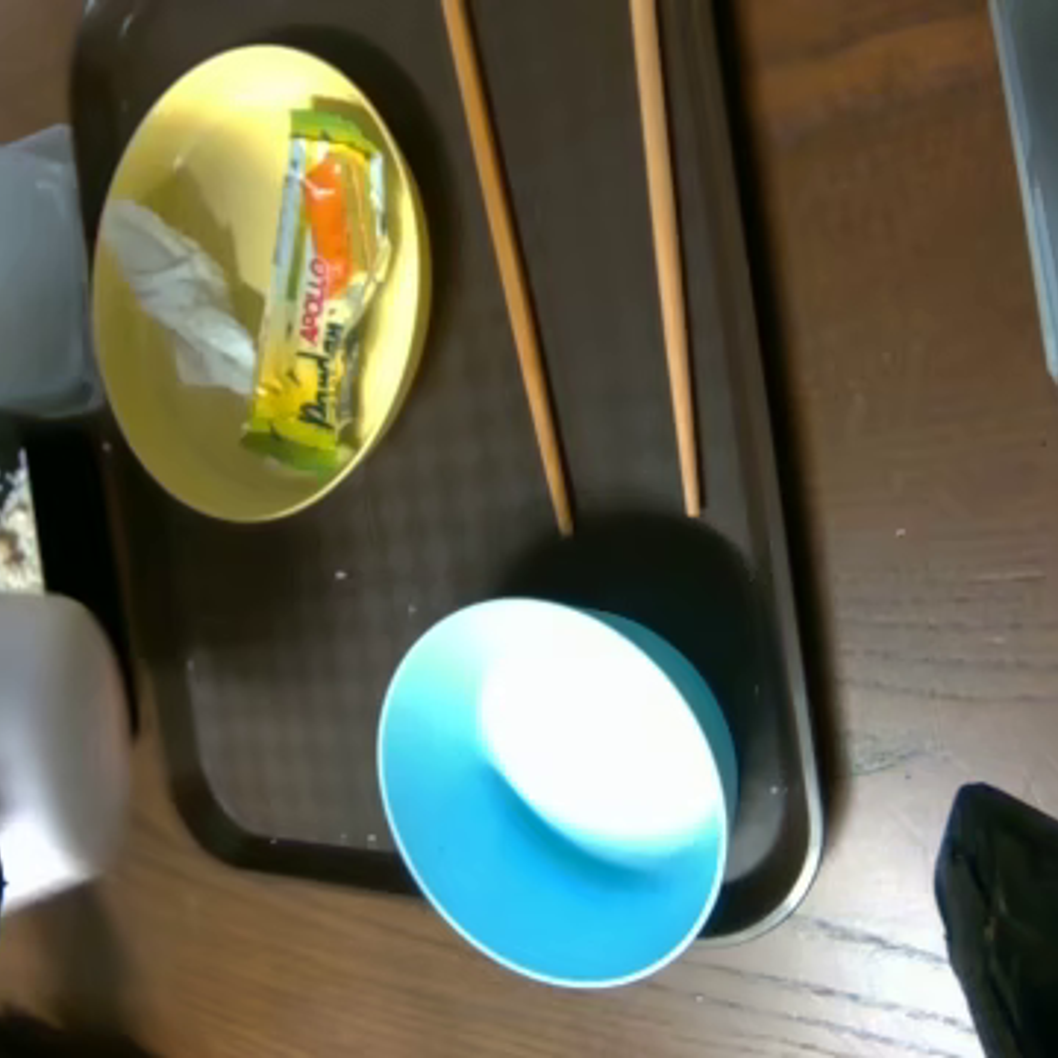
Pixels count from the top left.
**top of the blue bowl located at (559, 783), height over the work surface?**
about 4.6 cm

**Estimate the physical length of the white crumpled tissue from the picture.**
about 9.5 cm

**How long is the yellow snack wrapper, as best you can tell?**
about 13.1 cm

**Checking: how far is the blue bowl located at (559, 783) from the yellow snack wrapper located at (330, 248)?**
about 21.2 cm

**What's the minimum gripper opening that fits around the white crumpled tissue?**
about 3.5 cm

